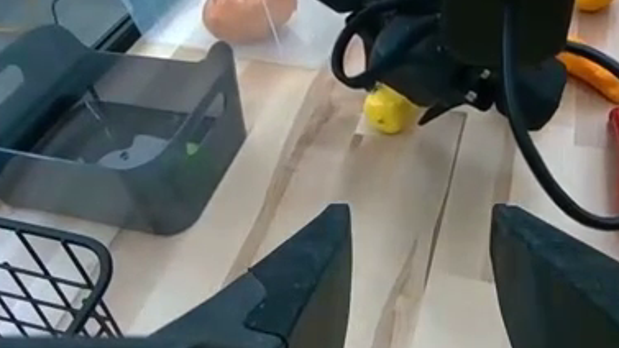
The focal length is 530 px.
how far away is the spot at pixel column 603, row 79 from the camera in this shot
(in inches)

The camera sees the spot at pixel column 603, row 79 at a depth of 16.3 inches.

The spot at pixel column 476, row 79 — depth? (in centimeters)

The spot at pixel column 476, row 79 has a depth from the camera of 33.7 centimeters.

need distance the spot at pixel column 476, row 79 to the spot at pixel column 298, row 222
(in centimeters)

The distance from the spot at pixel column 476, row 79 to the spot at pixel column 298, row 222 is 16.2 centimeters.

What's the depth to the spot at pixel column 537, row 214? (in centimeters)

The range from the camera to the spot at pixel column 537, row 214 is 36.2 centimeters.

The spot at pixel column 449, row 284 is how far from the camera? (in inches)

The spot at pixel column 449, row 284 has a depth from the camera of 13.4 inches.

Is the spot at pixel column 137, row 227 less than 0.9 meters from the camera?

yes

